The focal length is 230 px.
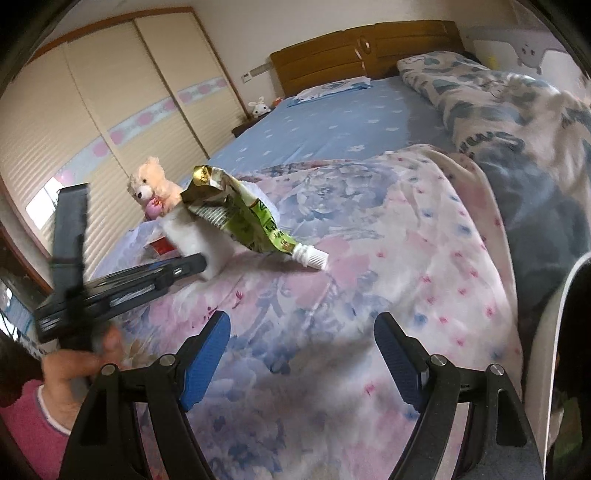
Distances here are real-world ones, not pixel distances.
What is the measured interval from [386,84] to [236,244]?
163.5cm

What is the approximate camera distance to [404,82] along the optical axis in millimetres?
1041

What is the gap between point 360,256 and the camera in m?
0.179

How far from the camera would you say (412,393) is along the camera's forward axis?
0.065m

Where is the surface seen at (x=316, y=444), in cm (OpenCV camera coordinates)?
(0.8, 10.6, 9.3)

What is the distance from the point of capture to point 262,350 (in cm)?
15.2

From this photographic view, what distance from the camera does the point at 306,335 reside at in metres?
0.148

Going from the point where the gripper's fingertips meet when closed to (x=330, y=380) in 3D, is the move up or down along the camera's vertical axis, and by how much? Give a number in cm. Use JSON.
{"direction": "down", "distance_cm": 3.9}

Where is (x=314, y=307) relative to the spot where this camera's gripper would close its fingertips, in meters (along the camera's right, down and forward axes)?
(0.009, 0.003, 0.033)

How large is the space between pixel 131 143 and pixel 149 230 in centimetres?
132.5

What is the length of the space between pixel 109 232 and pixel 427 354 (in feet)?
5.446

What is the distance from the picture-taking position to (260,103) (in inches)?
72.55

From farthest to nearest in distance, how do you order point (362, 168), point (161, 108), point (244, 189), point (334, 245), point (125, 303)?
point (161, 108) → point (362, 168) → point (334, 245) → point (244, 189) → point (125, 303)

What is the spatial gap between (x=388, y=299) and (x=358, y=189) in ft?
0.476

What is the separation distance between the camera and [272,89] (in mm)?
1909

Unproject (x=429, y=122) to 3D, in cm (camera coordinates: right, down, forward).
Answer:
(39.7, -40.6, 53.7)

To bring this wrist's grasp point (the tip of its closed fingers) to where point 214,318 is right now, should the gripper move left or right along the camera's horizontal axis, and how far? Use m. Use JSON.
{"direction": "left", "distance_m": 0.045}

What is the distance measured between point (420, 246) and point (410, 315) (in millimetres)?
60

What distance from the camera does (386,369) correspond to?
0.112 m

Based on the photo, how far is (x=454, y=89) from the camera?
448mm

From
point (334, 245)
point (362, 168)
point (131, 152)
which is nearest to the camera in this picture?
point (334, 245)

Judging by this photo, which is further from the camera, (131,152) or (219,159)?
(131,152)

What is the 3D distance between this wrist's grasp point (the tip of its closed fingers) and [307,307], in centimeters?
3.5

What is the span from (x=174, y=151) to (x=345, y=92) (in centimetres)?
140.9

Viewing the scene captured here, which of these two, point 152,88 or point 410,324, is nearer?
point 410,324

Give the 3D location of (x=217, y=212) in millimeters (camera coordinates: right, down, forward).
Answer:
(-72, -36, 186)

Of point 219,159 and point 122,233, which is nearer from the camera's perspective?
point 219,159
